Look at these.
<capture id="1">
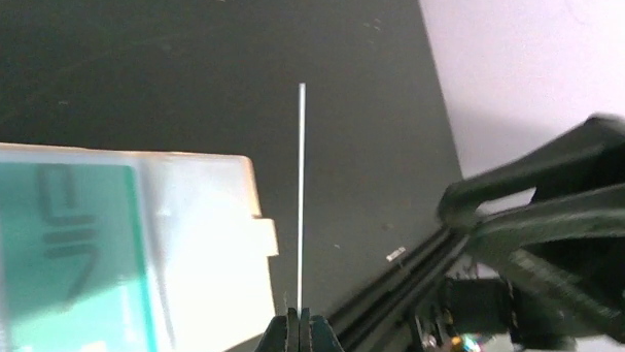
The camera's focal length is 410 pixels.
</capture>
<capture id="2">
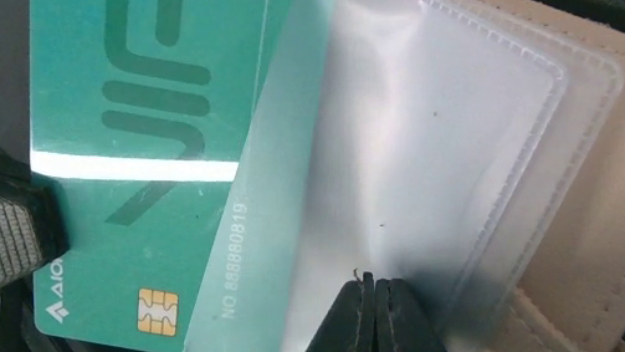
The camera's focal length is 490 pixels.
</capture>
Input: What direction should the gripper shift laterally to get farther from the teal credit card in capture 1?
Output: right
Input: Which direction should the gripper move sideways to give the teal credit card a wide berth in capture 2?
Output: right
